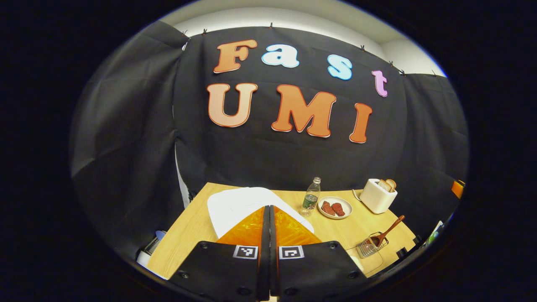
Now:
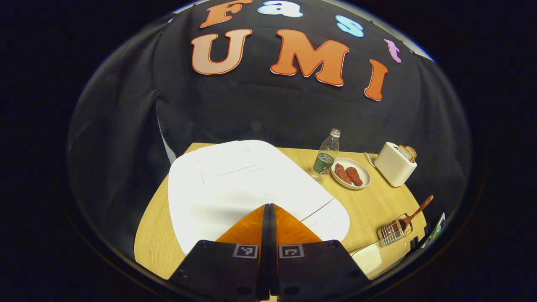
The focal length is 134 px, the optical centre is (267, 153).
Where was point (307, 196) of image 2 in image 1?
hidden
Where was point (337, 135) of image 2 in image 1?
[318, 181]
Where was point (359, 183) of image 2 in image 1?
[341, 214]
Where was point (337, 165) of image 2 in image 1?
[324, 202]
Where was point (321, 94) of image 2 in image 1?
[312, 145]
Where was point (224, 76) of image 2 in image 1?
[235, 129]
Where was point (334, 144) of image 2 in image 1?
[316, 188]
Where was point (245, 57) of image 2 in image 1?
[252, 113]
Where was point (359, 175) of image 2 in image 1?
[343, 208]
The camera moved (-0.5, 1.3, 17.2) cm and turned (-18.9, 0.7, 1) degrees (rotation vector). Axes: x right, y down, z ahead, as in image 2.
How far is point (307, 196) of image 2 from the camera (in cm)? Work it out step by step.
Match in image 1: hidden, so can't triangulate
Estimated depth ~ 17.9 cm
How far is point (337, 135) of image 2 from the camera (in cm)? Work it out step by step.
Match in image 1: (318, 181)
Lens distortion: too large to triangulate
Estimated depth ~ 35.0 cm
